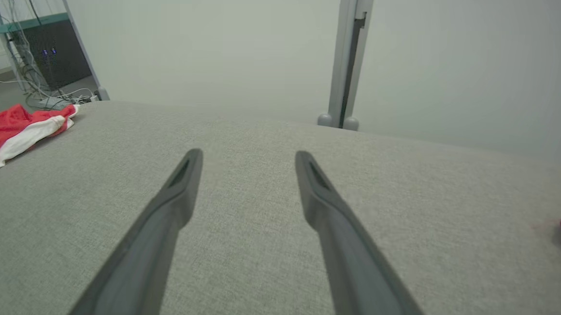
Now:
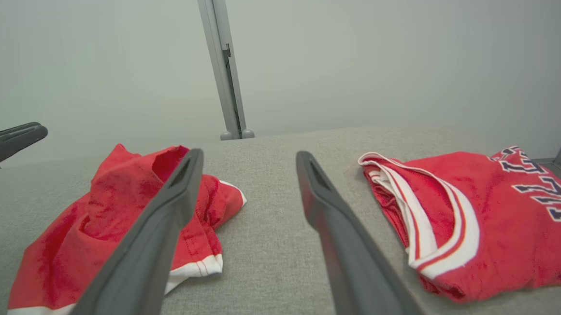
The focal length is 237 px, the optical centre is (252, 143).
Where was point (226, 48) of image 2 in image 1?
[362, 17]
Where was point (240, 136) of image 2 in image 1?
[341, 124]
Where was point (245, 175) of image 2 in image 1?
[385, 187]
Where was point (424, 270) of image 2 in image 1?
out of view
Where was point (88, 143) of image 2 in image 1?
[185, 92]
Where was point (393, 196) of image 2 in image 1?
out of view
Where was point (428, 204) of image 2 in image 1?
out of view
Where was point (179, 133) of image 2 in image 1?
[274, 102]
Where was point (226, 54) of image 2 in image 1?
[359, 24]
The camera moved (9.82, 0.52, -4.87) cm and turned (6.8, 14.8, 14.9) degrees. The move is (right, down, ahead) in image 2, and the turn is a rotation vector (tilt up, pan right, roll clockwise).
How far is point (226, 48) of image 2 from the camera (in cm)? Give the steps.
Same point in image 1: (362, 17)
Lens distortion: small
With the camera's turn undone = (362, 17) rotated by (-6.8, -14.8, -14.9) degrees = (263, 44)
Disparity in x = 263 - 226 = 37 px
Pixels from centre = 263 - 252 = 11 px
Depth = (focal length * move right - pixels from centre * move ahead) / disparity = (237 * 9.82 - 11 * (-4.87)) / 37 = (2327.34 - (-53.57)) / 37 = 2380.91 / 37 = 64.3 cm
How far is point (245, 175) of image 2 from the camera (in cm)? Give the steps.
Same point in image 1: (385, 187)
Lens distortion: small
With the camera's turn undone = (385, 187) rotated by (-6.8, -14.8, -14.9) degrees = (325, 185)
Disparity in x = 325 - 245 = 80 px
Pixels from centre = 325 - 252 = 73 px
Depth = (focal length * move right - pixels from centre * move ahead) / disparity = (237 * 9.82 - 73 * (-4.87)) / 80 = (2327.34 - (-355.51)) / 80 = 2682.85 / 80 = 33.5 cm
